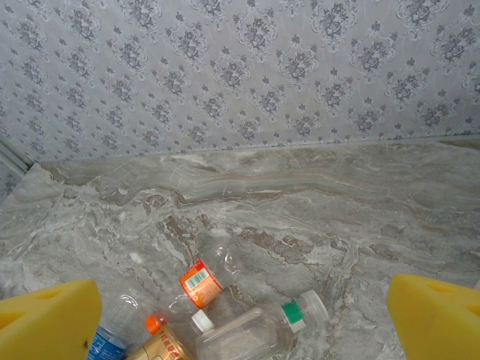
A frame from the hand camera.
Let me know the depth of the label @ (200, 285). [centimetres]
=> approximately 39.5 cm
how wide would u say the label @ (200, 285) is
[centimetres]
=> approximately 5.0 cm
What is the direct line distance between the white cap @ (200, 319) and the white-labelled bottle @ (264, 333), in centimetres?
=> approximately 8.8 cm
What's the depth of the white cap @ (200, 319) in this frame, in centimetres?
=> approximately 37.6 cm
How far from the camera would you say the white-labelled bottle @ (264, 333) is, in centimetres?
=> approximately 38.9 cm
